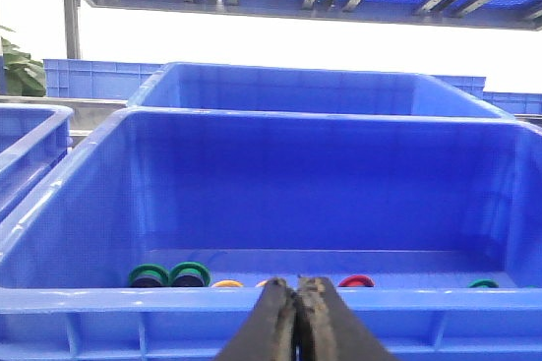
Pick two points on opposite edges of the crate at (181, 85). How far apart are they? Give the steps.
True size ≈ 42.5 cm
Edges: (143, 84), (470, 96)
Apparent size = sqrt((470 - 143)^2 + (96 - 84)^2) = 327 px
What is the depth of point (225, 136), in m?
0.489
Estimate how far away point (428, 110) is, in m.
0.753
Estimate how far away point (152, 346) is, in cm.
21.5
